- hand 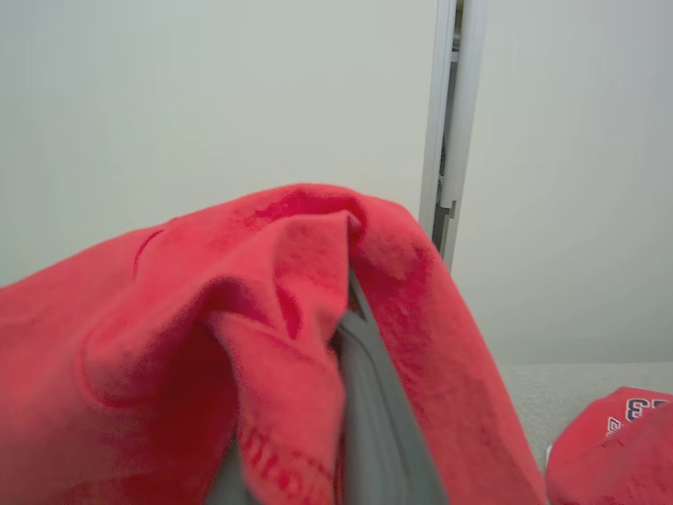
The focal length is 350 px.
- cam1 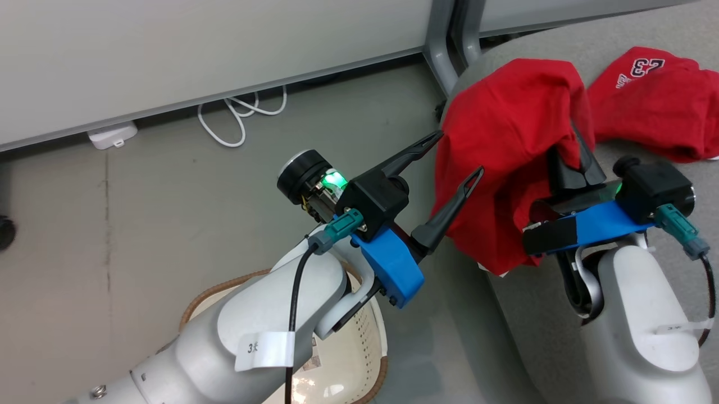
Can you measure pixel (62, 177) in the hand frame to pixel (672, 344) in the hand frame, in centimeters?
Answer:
132.7 centimetres.
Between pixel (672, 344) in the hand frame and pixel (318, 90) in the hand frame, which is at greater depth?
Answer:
Pixel (672, 344) in the hand frame.
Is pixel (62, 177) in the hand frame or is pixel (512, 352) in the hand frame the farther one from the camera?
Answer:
Pixel (512, 352) in the hand frame.
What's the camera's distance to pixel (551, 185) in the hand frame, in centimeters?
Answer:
62.6 centimetres.
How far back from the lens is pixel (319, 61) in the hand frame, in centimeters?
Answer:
54.3 centimetres.
